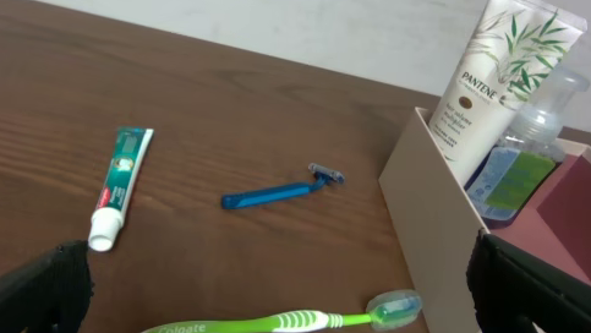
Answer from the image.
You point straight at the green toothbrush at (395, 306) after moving three inches right and six inches down.
